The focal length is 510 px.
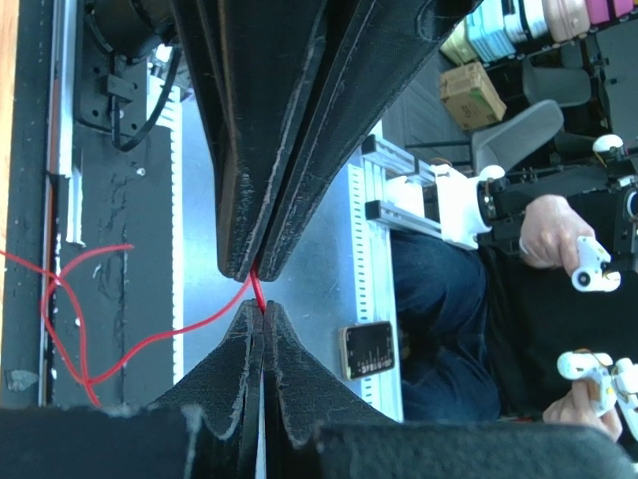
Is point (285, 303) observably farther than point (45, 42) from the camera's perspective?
Yes

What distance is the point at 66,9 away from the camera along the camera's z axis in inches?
16.52

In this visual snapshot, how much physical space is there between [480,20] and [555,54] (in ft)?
3.494

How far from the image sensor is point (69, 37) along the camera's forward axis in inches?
16.44

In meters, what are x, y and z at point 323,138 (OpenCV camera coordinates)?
(0.001, -0.019, 0.100)

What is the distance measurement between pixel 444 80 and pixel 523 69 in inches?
30.96

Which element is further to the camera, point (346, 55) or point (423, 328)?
point (423, 328)

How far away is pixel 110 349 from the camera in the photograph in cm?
41.0

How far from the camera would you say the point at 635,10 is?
11.462 feet

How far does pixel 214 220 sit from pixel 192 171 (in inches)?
2.20

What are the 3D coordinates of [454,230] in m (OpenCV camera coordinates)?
(0.251, -0.016, 0.994)

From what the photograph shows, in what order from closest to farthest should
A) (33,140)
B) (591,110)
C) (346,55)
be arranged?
(346,55) < (33,140) < (591,110)

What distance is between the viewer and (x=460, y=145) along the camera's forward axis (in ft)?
11.937

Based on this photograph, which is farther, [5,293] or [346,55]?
[5,293]

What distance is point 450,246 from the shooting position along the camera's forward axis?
3.177 ft

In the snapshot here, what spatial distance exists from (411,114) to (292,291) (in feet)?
9.018

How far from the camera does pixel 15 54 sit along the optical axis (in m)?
0.379

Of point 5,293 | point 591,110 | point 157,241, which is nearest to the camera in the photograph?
point 5,293

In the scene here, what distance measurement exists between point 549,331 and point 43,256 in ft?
3.007

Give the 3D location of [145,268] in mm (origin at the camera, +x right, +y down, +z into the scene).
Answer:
(-158, 26, 450)

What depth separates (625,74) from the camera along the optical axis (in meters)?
4.088

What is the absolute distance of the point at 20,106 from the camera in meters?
0.385

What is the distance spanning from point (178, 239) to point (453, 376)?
656 mm
